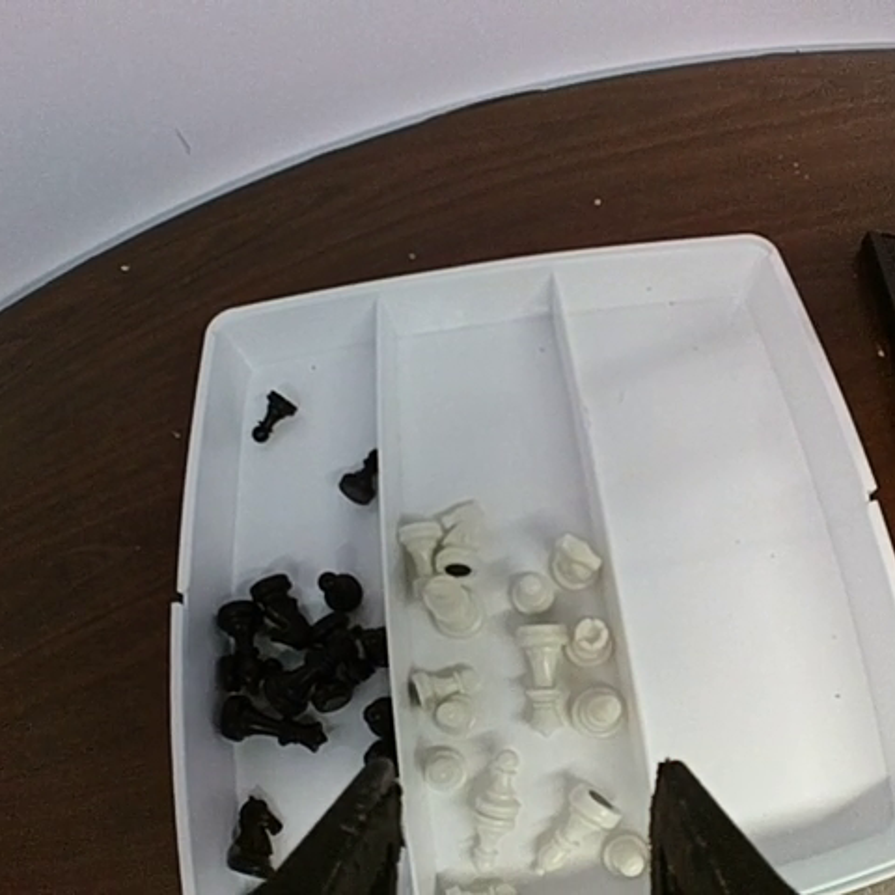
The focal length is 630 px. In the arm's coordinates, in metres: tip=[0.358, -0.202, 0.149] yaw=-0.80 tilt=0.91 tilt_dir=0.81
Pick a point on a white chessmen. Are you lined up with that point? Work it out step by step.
White chessmen: at (592, 815)
Going straight down, the gripper lands at: (544, 779)
Error right in the image ≈ 0.016 m
Error up in the image ≈ -0.013 m
Image right, in the arm's axes = (cos(yaw), sin(yaw)) = (cos(-0.80), sin(-0.80)) = (0.697, -0.717)
Image up, in the arm's axes = (-sin(yaw), cos(yaw)) = (0.717, 0.697)
Move = error right × image right + error up × image up = 0.016 × (0.697, -0.717) + (-0.013) × (0.717, 0.697) = (0.002, -0.021) m
Target = tip + move = (0.358, -0.202) + (0.002, -0.021) = (0.360, -0.223) m
Length of the move = √(0.002² + (-0.021)²) = 0.021 m
Lined up (within 0.02 m)? 0.021 ≥ 0.02, so no
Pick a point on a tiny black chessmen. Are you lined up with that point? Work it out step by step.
Tiny black chessmen: at (282, 409)
Going straight down, the gripper lands at: (544, 779)
Error right in the image ≈ -0.120 m
Error up in the image ≈ 0.154 m
Image right, in the arm's axes = (cos(yaw), sin(yaw)) = (cos(-0.80), sin(-0.80)) = (0.697, -0.717)
Image up, in the arm's axes = (-sin(yaw), cos(yaw)) = (0.717, 0.697)
Move = error right × image right + error up × image up = -0.120 × (0.697, -0.717) + 0.154 × (0.717, 0.697) = (0.027, 0.193) m
Target = tip + move = (0.358, -0.202) + (0.027, 0.193) = (0.385, -0.009) m
Length of the move = √(0.027² + 0.193²) = 0.195 m
Lined up (within 0.02 m)? 0.195 ≥ 0.02, so no
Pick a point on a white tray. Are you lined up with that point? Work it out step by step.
White tray: at (634, 399)
Going straight down, the gripper lands at: (544, 779)
Error right in the image ≈ 0.041 m
Error up in the image ≈ 0.160 m
Image right, in the arm's axes = (cos(yaw), sin(yaw)) = (cos(-0.80), sin(-0.80)) = (0.697, -0.717)
Image up, in the arm's axes = (-sin(yaw), cos(yaw)) = (0.717, 0.697)
Move = error right × image right + error up × image up = 0.041 × (0.697, -0.717) + 0.160 × (0.717, 0.697) = (0.143, 0.082) m
Target = tip + move = (0.358, -0.202) + (0.143, 0.082) = (0.501, -0.120) m
Length of the move = √(0.143² + 0.082²) = 0.165 m
Lined up (within 0.02 m)? 0.165 ≥ 0.02, so no
